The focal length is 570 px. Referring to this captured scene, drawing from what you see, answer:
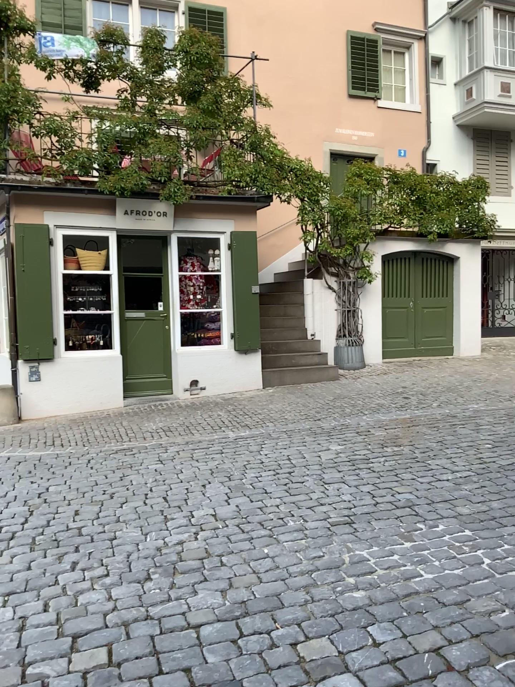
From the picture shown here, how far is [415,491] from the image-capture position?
3965 mm

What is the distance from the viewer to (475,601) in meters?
2.53

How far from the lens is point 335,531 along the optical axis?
3326mm

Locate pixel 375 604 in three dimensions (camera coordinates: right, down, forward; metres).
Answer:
(0.52, 1.17, 2.54)

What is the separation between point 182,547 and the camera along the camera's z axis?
3191 mm

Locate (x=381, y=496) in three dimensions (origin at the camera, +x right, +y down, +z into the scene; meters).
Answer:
(0.83, 1.06, 3.88)

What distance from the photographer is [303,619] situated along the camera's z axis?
2436 mm

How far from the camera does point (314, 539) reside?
3.23 meters

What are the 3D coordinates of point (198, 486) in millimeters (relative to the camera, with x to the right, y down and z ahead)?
(-449, 1077, 4254)

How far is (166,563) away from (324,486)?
4.91 feet

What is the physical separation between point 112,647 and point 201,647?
365mm

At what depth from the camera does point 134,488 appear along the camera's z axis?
167 inches

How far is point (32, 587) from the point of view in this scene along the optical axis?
9.23ft

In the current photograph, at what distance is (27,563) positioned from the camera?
3.08 metres

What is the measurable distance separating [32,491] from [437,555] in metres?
2.92
